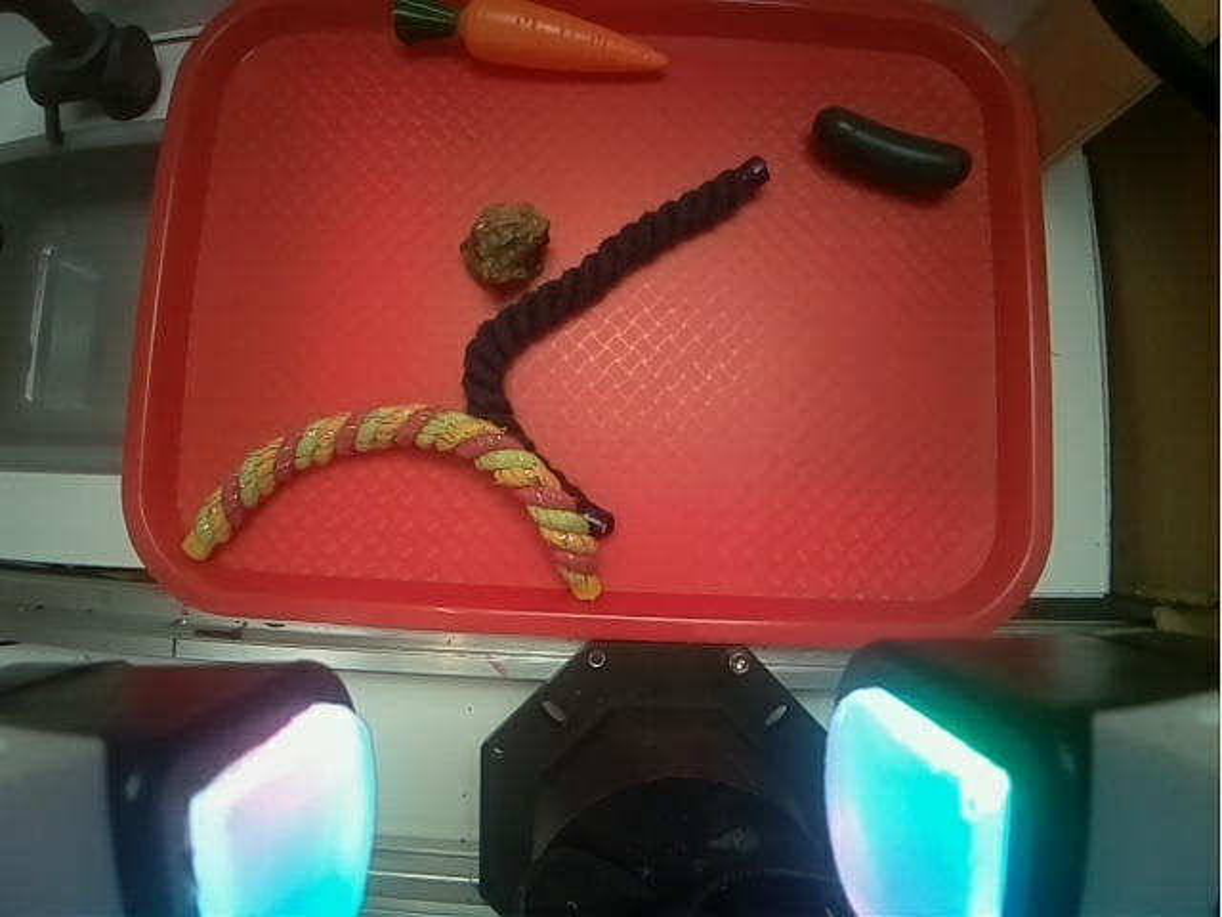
Q1. Which way, right or left, should the red tray at pixel 172,287 be pushed, as seen from the camera, to bring it to the middle of the picture?
A1. Right

Q2. If this photo were flipped upside down, would the rock appear below the carrot toy?
A2. No

Q3. Would a gripper nudging the red tray at pixel 172,287 straight to the image's closest side edge push it right or left?
A3. Left

